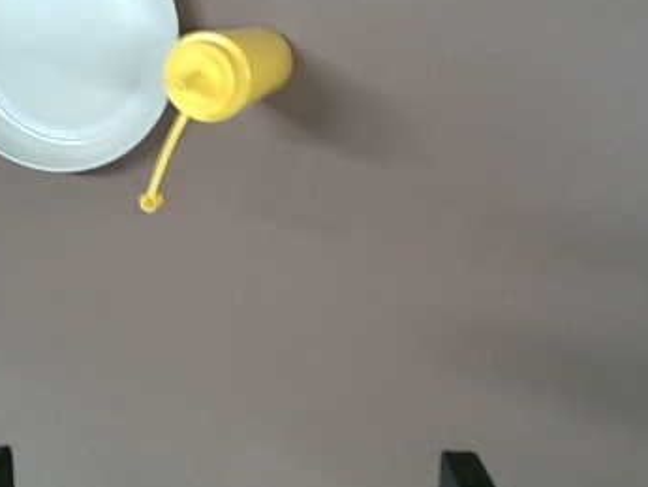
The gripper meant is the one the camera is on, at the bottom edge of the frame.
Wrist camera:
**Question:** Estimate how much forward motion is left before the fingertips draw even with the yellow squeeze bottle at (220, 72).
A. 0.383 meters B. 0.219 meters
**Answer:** B

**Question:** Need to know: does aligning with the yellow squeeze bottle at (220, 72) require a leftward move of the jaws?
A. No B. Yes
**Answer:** B

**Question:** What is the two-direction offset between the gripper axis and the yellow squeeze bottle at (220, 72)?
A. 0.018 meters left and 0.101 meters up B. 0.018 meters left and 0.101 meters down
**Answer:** A

